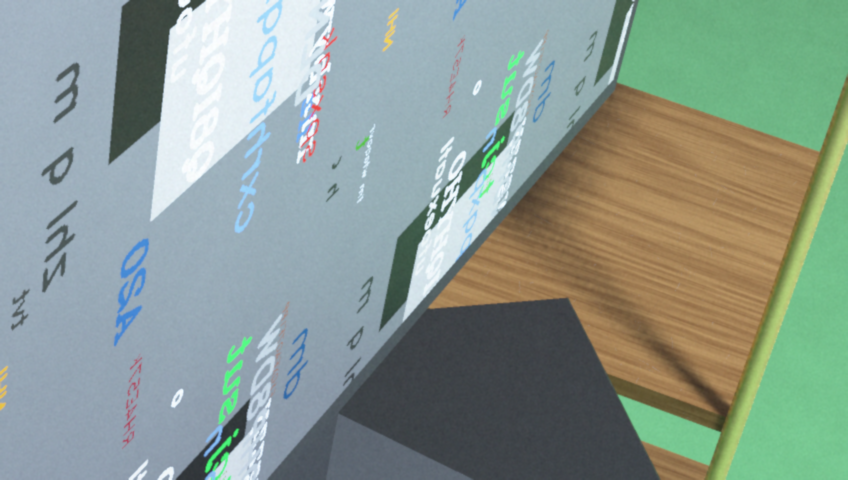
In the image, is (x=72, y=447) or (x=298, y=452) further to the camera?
(x=298, y=452)

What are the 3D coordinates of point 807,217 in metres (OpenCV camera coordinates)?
(0.209, -0.012, 1.146)

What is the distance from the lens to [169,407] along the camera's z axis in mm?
582

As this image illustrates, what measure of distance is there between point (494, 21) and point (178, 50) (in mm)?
238

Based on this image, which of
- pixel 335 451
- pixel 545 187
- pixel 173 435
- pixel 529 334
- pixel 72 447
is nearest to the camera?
pixel 72 447

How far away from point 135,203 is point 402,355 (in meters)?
0.45

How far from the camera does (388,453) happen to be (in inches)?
34.68

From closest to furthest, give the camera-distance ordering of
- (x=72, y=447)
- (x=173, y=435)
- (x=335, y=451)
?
(x=72, y=447) → (x=173, y=435) → (x=335, y=451)

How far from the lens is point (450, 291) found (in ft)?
4.26

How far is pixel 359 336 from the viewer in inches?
28.42

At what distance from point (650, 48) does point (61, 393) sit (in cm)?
229.6

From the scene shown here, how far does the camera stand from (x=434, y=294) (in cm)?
79.0

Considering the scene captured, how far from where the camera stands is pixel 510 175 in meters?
0.82

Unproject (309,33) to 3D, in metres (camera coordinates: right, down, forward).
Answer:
(-0.031, -0.055, 0.561)

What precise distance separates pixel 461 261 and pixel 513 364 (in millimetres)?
155

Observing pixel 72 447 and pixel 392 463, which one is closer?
pixel 72 447

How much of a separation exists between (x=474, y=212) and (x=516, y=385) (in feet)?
0.56

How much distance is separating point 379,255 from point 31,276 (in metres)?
0.25

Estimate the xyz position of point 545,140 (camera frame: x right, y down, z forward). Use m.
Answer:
(0.049, -0.040, 0.845)

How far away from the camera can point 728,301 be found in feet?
4.39

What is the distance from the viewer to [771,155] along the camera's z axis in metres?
1.47

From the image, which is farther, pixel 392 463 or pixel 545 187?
pixel 545 187

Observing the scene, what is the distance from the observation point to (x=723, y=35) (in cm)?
281.0
